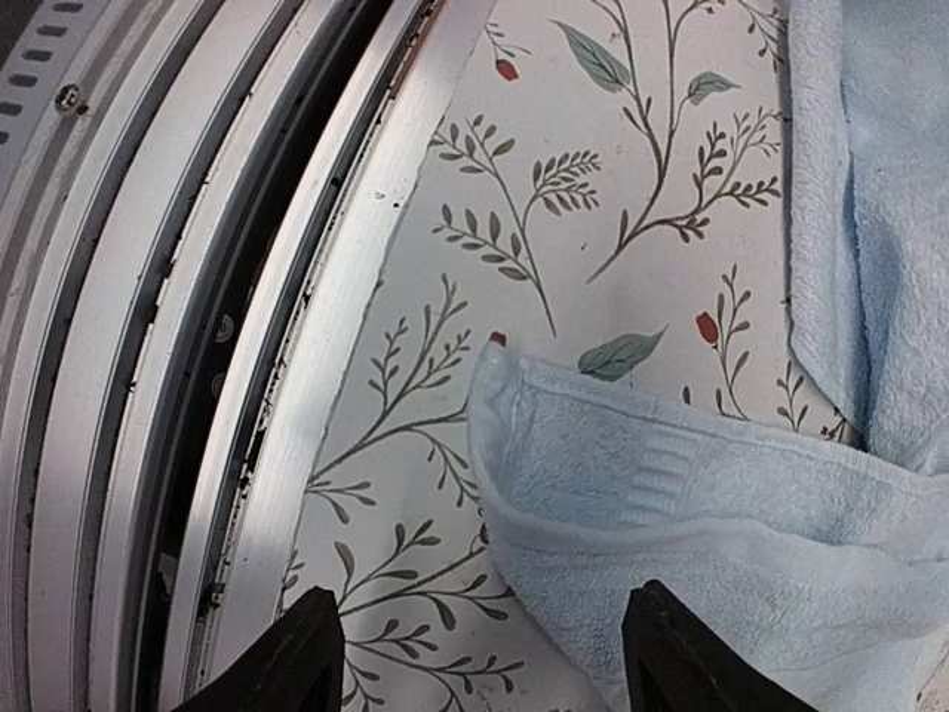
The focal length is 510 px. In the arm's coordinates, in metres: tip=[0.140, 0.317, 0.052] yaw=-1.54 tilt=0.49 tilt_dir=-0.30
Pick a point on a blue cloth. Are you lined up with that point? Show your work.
Blue cloth: at (805, 548)
Spot straight below the gripper: (455, 541)
Gap right in the picture ≈ 0.107 m
Gap up in the picture ≈ -0.011 m
Picture right, in the arm's axes = (cos(yaw), sin(yaw)) = (cos(-1.54), sin(-1.54)) = (0.031, -1.000)
Picture up, in the arm's axes = (-sin(yaw), cos(yaw)) = (1.000, 0.031)
Move = gap right × picture right + gap up × picture up = 0.107 × (0.031, -1.000) + (-0.011) × (1.000, 0.031) = (-0.008, -0.107) m
Target = tip + move = (0.140, 0.317) + (-0.008, -0.107) = (0.132, 0.210) m
Length of the move = √((-0.008)² + (-0.107)²) = 0.107 m
Lined up (within 0.02 m)? 0.107 ≥ 0.02, so no
